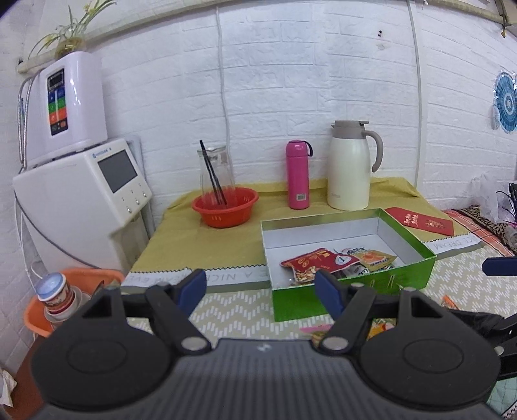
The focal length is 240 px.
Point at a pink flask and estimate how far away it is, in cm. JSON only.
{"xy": [297, 152], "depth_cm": 65.8}
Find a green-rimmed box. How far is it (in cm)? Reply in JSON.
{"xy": [370, 229], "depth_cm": 53.1}
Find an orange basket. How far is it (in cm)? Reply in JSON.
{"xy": [87, 279], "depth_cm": 56.8}
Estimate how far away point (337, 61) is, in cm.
61.3
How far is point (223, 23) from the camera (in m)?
0.548
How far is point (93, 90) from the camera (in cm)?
48.0
